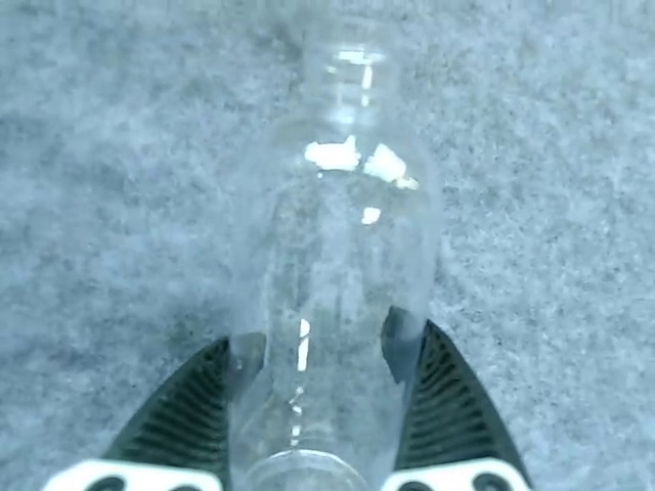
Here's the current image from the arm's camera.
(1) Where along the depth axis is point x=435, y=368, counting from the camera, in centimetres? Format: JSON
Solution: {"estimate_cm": 10.2}
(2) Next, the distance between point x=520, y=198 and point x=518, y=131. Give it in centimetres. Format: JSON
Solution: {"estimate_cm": 2.4}
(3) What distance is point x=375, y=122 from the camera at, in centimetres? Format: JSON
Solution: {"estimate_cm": 13.9}
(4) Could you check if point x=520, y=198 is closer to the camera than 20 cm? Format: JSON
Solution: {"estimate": true}
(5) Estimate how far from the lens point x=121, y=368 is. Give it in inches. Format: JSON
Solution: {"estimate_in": 5.0}
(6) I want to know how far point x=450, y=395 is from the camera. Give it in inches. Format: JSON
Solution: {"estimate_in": 3.7}
